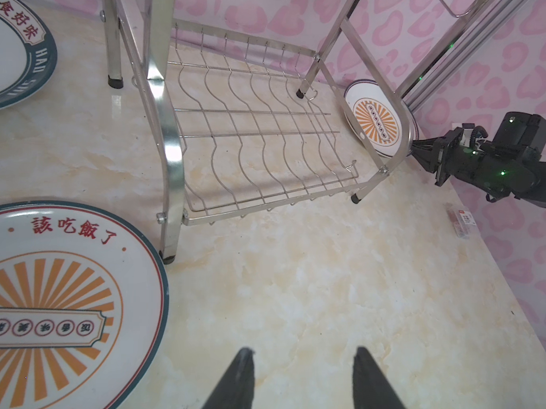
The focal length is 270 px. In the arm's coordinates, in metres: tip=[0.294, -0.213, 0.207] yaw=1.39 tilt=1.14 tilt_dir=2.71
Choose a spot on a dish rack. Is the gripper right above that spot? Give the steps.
Dish rack: at (246, 136)
Going straight down, the gripper lands at: (190, 392)
Error right in the picture ≈ 0.011 m
Error up in the picture ≈ 0.310 m
Picture right, in the arm's axes = (cos(yaw), sin(yaw)) = (cos(1.39), sin(1.39)) = (0.180, 0.984)
Picture up, in the arm's axes = (-sin(yaw), cos(yaw)) = (-0.984, 0.180)
Move = error right * picture right + error up * picture up = 0.011 * (0.180, 0.984) + 0.310 * (-0.984, 0.180) = (-0.303, 0.067) m
Goal = tip + move = (0.294, -0.213) + (-0.303, 0.067) = (-0.009, -0.146) m
Distance to move = sqrt((-0.303)^2 + 0.067^2) = 0.310 m
Lined up (within 0.02 m)? 0.310 >= 0.02, so no
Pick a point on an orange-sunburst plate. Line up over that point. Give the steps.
Orange-sunburst plate: at (50, 292)
Going straight down, the gripper lands at: (190, 392)
Error right in the picture ≈ -0.125 m
Error up in the picture ≈ 0.063 m
Picture right, in the arm's axes = (cos(yaw), sin(yaw)) = (cos(1.39), sin(1.39)) = (0.180, 0.984)
Picture up, in the arm's axes = (-sin(yaw), cos(yaw)) = (-0.984, 0.180)
Move = error right * picture right + error up * picture up = -0.125 * (0.180, 0.984) + 0.063 * (-0.984, 0.180) = (-0.084, -0.112) m
Goal = tip + move = (0.294, -0.213) + (-0.084, -0.112) = (0.210, -0.325) m
Distance to move = sqrt((-0.084)^2 + (-0.112)^2) = 0.140 m
Lined up already (within 0.02 m)? 0.140 >= 0.02, so no
